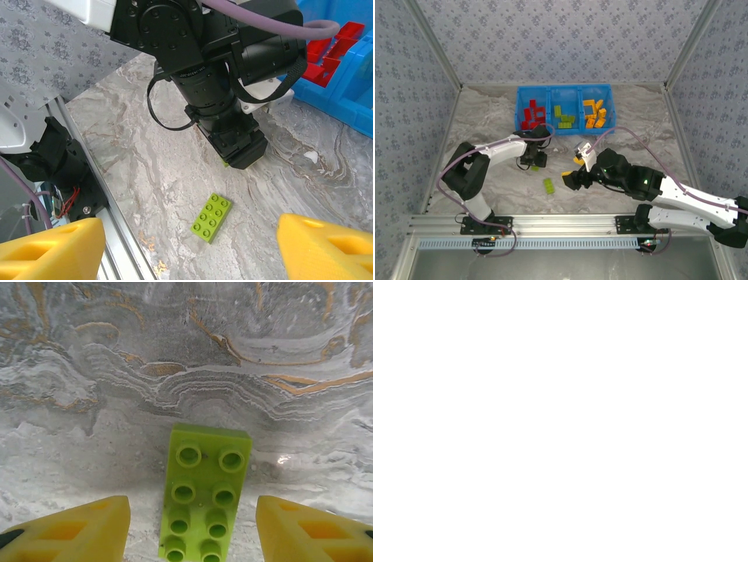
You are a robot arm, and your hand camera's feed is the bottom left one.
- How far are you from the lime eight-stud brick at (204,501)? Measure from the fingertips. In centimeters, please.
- About 0.6 cm straight-line.
